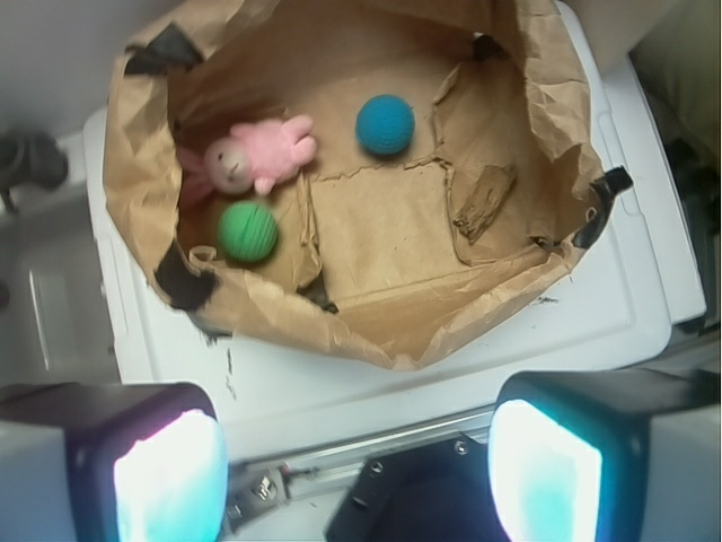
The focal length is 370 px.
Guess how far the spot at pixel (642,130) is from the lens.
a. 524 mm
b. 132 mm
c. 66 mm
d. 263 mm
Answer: d
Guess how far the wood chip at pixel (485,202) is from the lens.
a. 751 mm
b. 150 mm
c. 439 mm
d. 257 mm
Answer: d
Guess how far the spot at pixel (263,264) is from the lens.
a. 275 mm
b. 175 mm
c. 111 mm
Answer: a
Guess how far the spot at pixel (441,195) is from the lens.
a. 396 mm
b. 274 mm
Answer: b
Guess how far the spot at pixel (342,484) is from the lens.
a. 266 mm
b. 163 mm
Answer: a
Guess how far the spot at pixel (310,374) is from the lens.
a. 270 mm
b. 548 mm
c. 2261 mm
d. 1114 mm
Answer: a
